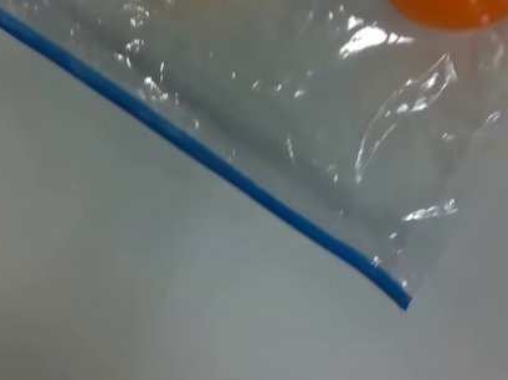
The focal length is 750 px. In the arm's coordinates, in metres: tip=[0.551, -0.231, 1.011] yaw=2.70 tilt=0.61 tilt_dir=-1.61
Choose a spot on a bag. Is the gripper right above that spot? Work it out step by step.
Bag: pixel (242, 78)
Where the gripper would land: (379, 285)
Gap right in the picture ≈ -0.070 m
Gap up in the picture ≈ 0.112 m
Picture right, in the arm's axes = (cos(yaw), sin(yaw)) = (cos(2.70), sin(2.70)) = (-0.904, 0.427)
Picture up, in the arm's axes = (-sin(yaw), cos(yaw)) = (-0.427, -0.904)
Move = gap right * picture right + gap up * picture up = -0.070 * (-0.904, 0.427) + 0.112 * (-0.427, -0.904) = (0.015, -0.131) m
Goal = tip + move = (0.551, -0.231) + (0.015, -0.131) = (0.566, -0.362) m
Length of the move = sqrt(0.015^2 + (-0.131)^2) = 0.132 m
Lined up (within 0.02 m)? 0.132 >= 0.02, so no
